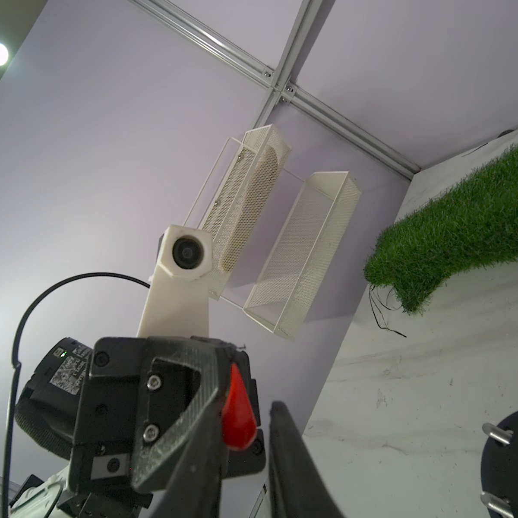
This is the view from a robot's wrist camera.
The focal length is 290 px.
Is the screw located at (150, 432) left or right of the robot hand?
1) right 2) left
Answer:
2
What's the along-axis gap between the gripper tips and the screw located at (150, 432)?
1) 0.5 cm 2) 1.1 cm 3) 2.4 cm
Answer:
3
